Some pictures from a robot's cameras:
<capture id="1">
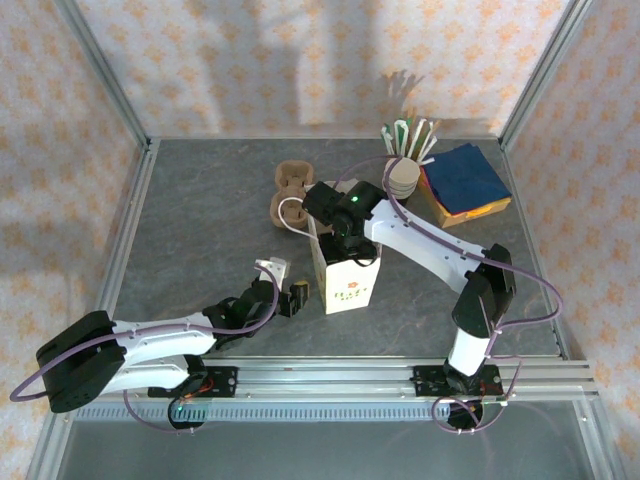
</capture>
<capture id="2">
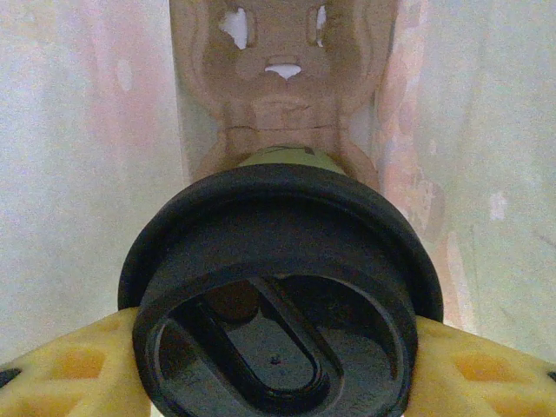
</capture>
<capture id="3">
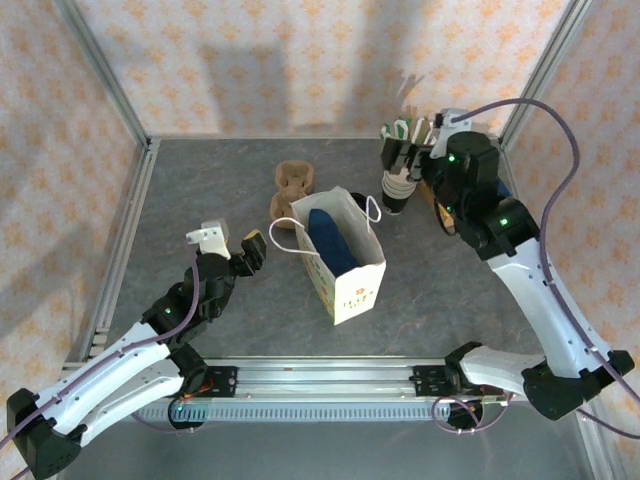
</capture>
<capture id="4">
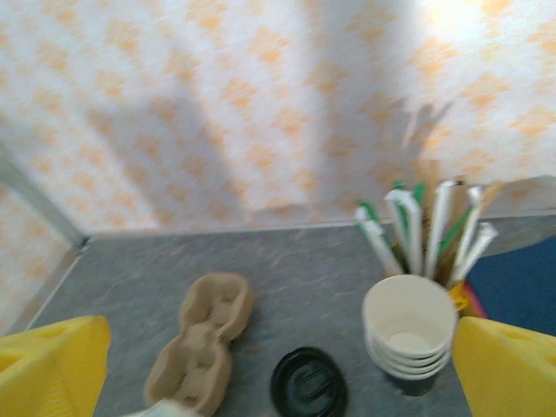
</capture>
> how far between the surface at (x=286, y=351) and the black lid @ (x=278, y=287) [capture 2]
0.02 metres.
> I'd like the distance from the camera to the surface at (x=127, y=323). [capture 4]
0.64 metres.
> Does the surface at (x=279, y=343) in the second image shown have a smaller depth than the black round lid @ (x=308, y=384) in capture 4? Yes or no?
Yes.
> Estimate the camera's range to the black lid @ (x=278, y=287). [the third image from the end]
0.07 metres.
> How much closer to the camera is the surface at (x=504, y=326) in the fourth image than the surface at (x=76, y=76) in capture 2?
0.07 metres.
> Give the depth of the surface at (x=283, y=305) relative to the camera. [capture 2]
0.07 metres.
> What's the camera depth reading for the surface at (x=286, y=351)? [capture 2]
0.08 metres.
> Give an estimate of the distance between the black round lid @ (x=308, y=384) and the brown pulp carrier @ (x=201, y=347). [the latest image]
0.16 metres.
